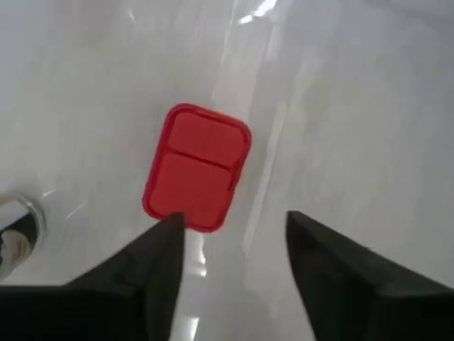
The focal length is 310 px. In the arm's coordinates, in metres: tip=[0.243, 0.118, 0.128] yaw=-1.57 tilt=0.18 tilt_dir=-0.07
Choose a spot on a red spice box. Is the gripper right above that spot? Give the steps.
Red spice box: at (195, 169)
Where the gripper would land: (228, 187)
Offset right in the image: about -0.019 m
Offset up in the image: about 0.010 m
Image right, in the arm's axes = (cos(yaw), sin(yaw)) = (cos(-1.57), sin(-1.57)) = (0.001, -1.000)
Image up, in the arm's axes = (-sin(yaw), cos(yaw)) = (1.000, 0.001)
Move = offset right * image right + offset up * image up = -0.019 * (0.001, -1.000) + 0.010 * (1.000, 0.001) = (0.010, 0.019) m
Goal = tip + move = (0.243, 0.118) + (0.010, 0.019) = (0.253, 0.137) m
Distance to move = sqrt(0.010^2 + 0.019^2) = 0.021 m
Lined up (within 0.02 m)? 0.021 >= 0.02, so no
